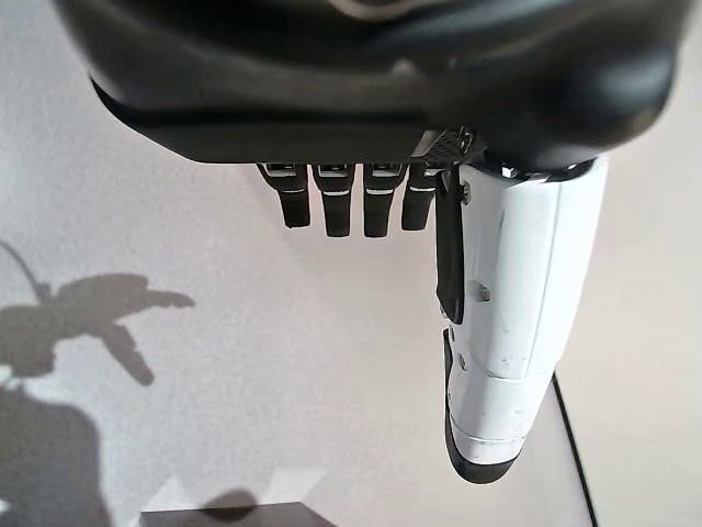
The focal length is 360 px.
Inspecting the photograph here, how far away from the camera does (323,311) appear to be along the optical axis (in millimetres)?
760

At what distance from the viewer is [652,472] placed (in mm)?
1361

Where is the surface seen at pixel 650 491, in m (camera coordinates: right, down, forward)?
(1.125, 0.898, 1.368)

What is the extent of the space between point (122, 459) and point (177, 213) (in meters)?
0.362

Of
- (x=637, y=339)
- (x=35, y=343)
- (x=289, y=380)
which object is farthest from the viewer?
(x=637, y=339)

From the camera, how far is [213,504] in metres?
0.527

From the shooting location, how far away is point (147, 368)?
0.509 meters

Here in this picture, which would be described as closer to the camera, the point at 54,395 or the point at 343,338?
the point at 54,395

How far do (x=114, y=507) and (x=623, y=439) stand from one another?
5.663ft

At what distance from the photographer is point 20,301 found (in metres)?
0.431

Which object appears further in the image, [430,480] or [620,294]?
[620,294]

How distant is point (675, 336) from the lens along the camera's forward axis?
1.273 meters

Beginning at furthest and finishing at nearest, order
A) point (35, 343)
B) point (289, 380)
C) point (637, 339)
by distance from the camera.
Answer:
point (637, 339) → point (289, 380) → point (35, 343)

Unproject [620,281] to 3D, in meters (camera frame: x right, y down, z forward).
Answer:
(0.982, 0.084, 1.346)

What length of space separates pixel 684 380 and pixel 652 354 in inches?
4.89

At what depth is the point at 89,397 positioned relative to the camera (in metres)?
0.455

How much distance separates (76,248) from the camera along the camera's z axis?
0.484 m

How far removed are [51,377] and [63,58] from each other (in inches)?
18.08

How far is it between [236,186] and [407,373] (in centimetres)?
60.5

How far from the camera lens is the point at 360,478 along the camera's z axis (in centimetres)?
72.6

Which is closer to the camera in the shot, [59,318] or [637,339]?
[59,318]

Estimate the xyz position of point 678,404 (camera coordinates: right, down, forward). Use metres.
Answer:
(1.156, 0.528, 1.287)

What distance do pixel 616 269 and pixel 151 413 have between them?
5.018 feet
